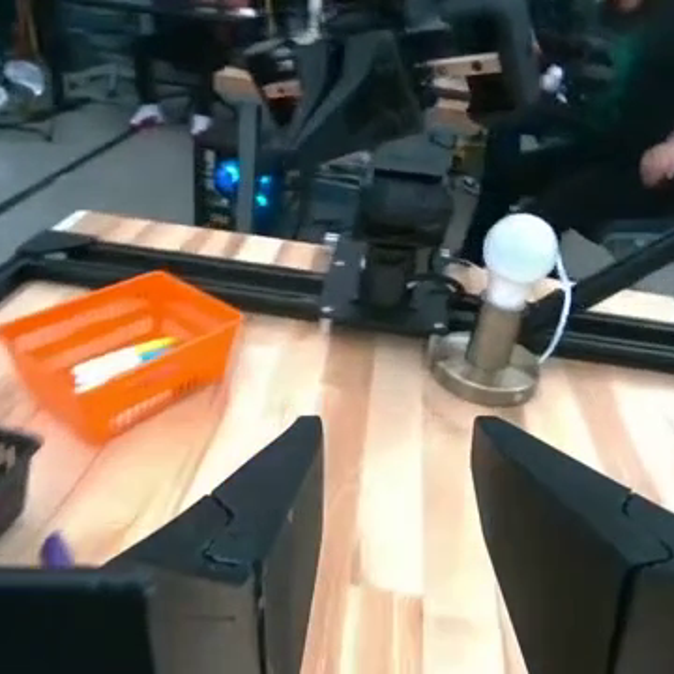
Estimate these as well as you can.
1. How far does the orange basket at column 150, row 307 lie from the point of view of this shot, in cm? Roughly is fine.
The orange basket at column 150, row 307 sits about 54 cm away.
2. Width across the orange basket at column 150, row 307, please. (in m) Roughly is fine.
0.15 m
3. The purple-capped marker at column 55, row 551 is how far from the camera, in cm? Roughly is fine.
Somewhere near 34 cm.
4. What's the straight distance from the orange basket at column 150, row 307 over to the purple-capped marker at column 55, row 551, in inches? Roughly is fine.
Close to 10 in.
